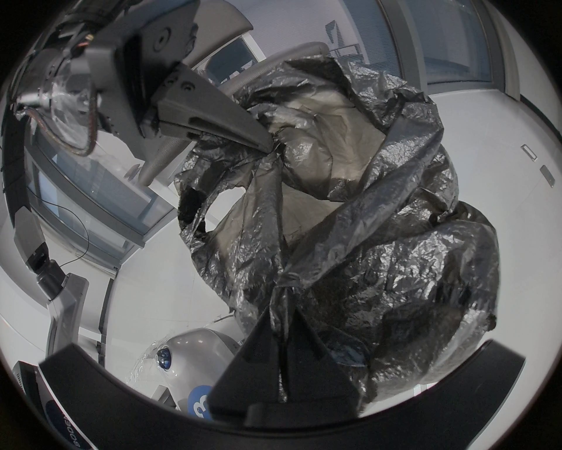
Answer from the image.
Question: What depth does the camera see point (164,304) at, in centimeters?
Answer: It's roughly 70.2 centimeters from the lens.

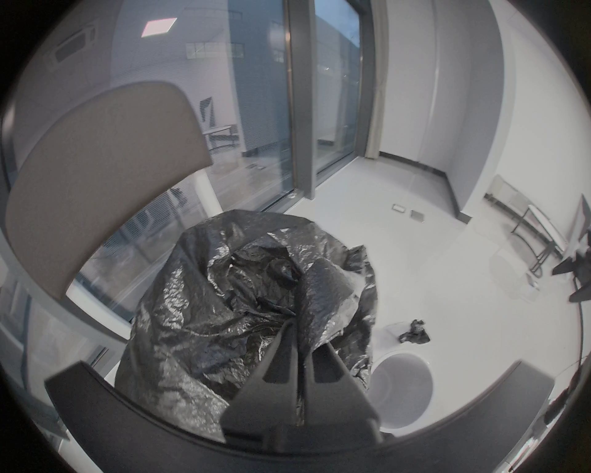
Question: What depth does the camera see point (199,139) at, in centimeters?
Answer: It's roughly 25.1 centimeters from the lens.

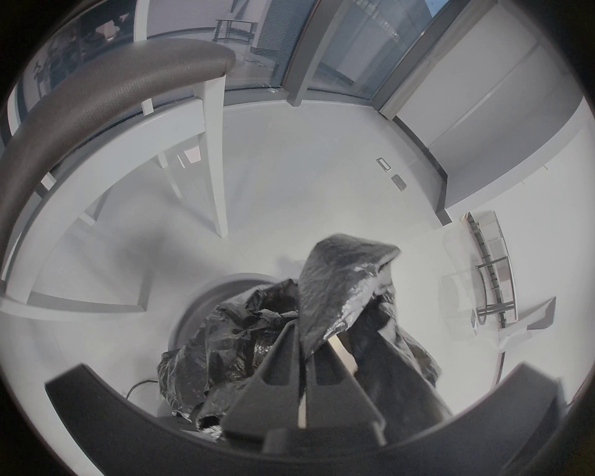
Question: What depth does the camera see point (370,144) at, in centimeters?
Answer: It's roughly 105.8 centimeters from the lens.

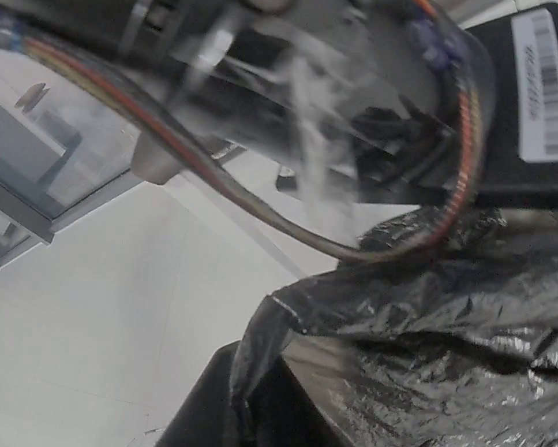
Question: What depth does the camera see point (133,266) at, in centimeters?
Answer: It's roughly 95.2 centimeters from the lens.

